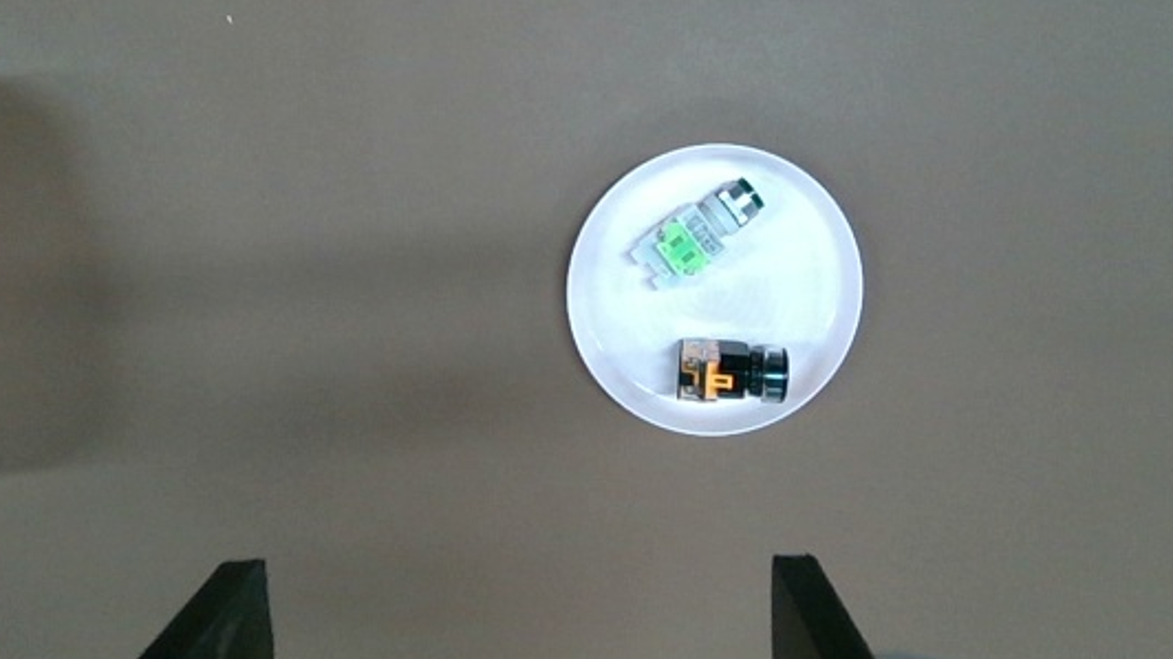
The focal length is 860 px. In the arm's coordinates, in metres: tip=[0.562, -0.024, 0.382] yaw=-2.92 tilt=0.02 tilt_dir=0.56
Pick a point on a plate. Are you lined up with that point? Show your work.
Plate: pixel (783, 287)
Where the gripper would land: (566, 286)
Error right in the picture ≈ 0.137 m
Error up in the picture ≈ -0.004 m
Picture right, in the arm's axes = (cos(yaw), sin(yaw)) = (cos(-2.92), sin(-2.92)) = (-0.976, -0.220)
Picture up, in the arm's axes = (-sin(yaw), cos(yaw)) = (0.220, -0.976)
Move = error right * picture right + error up * picture up = 0.137 * (-0.976, -0.220) + (-0.004) * (0.220, -0.976) = (-0.135, -0.026) m
New position = tip + move = (0.562, -0.024) + (-0.135, -0.026) = (0.427, -0.050) m
Distance to move = sqrt((-0.135)^2 + (-0.026)^2) = 0.137 m
Lined up (within 0.02 m)? 0.137 >= 0.02, so no
